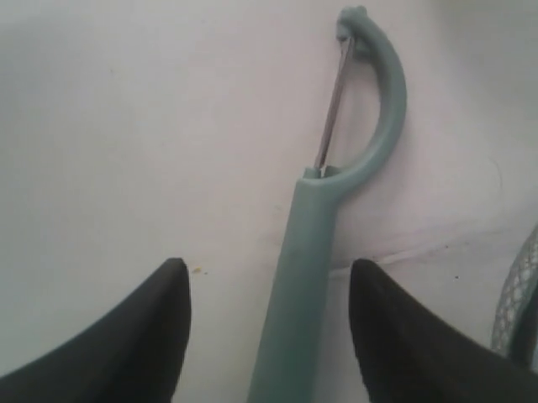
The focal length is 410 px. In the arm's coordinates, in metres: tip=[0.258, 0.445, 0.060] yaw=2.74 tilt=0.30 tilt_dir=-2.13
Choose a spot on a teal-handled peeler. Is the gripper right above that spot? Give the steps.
Teal-handled peeler: pixel (284, 368)
Spot straight below the gripper: (259, 256)
Offset right in the image: about 0.009 m
Offset up in the image: about -0.035 m
Image right, in the arm's axes = (cos(yaw), sin(yaw)) = (cos(2.74), sin(2.74)) = (-0.920, 0.391)
Image up, in the arm's axes = (-sin(yaw), cos(yaw)) = (-0.391, -0.920)
Move = offset right * image right + offset up * image up = 0.009 * (-0.920, 0.391) + (-0.035) * (-0.391, -0.920) = (0.005, 0.036) m
New position = tip + move = (0.258, 0.445) + (0.005, 0.036) = (0.263, 0.481) m
Distance to move = sqrt(0.005^2 + 0.036^2) = 0.036 m
Lined up (within 0.02 m)? 0.036 >= 0.02, so no
